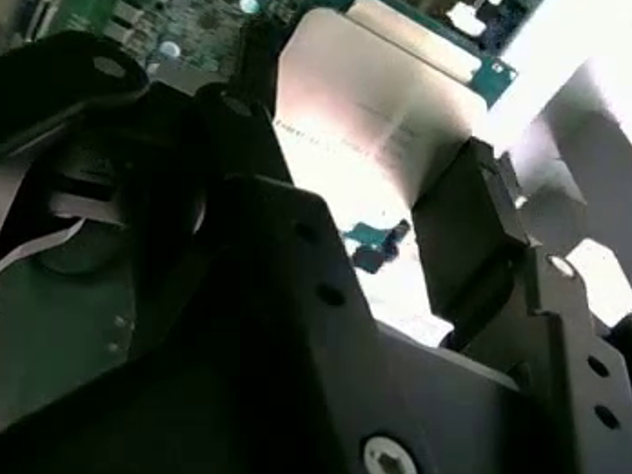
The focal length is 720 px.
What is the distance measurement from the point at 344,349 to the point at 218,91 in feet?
0.18

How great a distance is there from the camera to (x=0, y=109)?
0.287ft

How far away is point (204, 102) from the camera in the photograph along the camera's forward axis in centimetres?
10.9

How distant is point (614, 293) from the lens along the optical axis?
1.369 feet

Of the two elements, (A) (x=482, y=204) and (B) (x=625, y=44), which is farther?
(B) (x=625, y=44)

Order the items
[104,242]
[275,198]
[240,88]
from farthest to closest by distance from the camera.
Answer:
[104,242] → [240,88] → [275,198]

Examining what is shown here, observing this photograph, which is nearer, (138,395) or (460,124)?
(138,395)

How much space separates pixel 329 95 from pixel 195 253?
0.06m

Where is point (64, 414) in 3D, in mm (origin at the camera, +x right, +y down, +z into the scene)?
(-22, 16, 65)

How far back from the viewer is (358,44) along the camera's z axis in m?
0.14

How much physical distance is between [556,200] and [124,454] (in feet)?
1.13

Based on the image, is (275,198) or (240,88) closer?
(275,198)

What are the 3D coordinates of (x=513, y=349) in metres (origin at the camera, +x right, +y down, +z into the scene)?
(0.029, 0.016, 0.107)

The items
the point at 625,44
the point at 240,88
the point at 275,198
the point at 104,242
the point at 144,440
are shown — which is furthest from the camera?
the point at 104,242

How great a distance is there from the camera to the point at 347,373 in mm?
72

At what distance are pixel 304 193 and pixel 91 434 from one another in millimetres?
43

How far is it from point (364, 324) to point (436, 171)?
0.08 meters

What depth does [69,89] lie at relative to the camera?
0.10m

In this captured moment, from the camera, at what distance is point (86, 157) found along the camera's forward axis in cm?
10.2

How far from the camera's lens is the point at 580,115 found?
0.35 m

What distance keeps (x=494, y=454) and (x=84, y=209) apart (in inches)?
2.54

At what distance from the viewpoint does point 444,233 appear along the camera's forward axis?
145 millimetres

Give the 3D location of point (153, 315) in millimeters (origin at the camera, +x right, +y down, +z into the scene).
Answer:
(-22, 10, 98)
